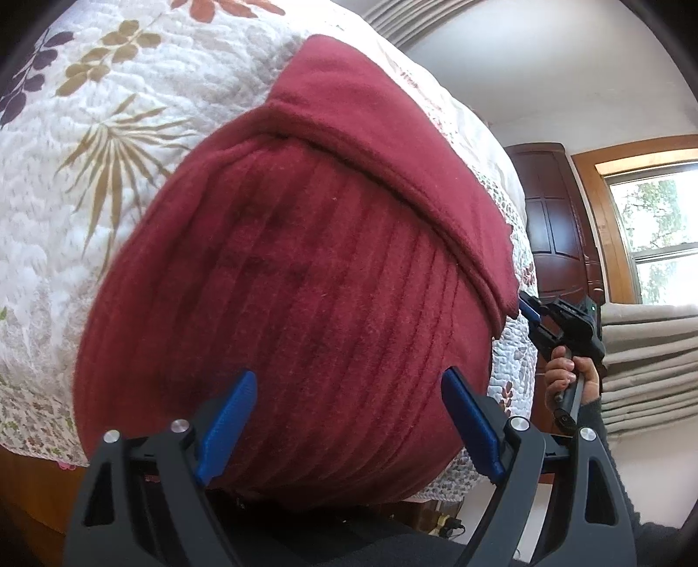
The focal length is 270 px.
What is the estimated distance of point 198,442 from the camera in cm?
6.6

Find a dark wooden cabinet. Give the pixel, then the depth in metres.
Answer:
(554, 218), 0.990 metres

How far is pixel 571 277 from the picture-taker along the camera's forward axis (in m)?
0.876

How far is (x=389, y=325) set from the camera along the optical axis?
0.580ft

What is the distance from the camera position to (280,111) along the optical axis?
0.445 feet

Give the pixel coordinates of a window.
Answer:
(655, 236)

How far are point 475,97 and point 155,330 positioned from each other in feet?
7.375

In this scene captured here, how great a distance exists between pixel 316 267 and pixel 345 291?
0.077ft

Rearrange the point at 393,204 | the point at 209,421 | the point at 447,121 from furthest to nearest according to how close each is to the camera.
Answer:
the point at 447,121 > the point at 393,204 > the point at 209,421

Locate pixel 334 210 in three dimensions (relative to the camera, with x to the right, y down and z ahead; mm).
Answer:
(-8, -54, 157)

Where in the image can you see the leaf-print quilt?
(87, 131)

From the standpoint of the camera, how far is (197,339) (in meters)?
0.131

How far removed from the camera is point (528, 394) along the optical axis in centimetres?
52.7

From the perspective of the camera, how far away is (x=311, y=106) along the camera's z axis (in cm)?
14.5

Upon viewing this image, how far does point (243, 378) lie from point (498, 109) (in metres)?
2.316

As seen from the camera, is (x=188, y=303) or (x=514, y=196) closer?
(x=188, y=303)

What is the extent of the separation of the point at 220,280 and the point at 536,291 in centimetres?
72.8

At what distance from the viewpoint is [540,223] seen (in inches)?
40.70

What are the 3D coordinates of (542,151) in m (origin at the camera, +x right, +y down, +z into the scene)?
(1.145, -0.873, 1.103)

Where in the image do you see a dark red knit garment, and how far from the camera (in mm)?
(306, 271), 150 mm

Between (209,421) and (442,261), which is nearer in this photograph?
(209,421)
